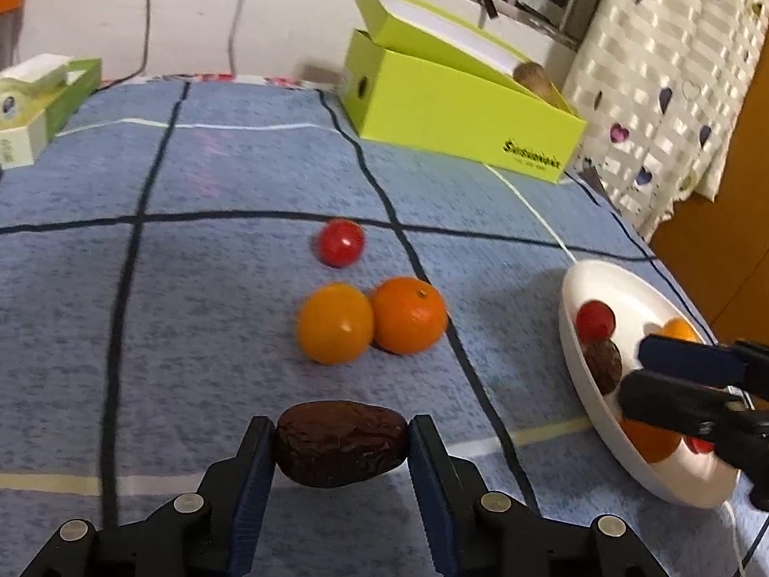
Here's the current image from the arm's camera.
### Suppose the lens is sharp at the distance of the dark date. Is the small tomato located at (341, 243) blurry from being in front of the focus or behind the focus?
behind the focus

### Suppose one were moved onto the camera's line of sight to the other, both keeping their distances. Which of the small tomato located at (341, 243) or the dark date would be blocked?
the small tomato

### Reading the image from its top edge downward, does the small tomato located at (341, 243) come before the dark date?
yes

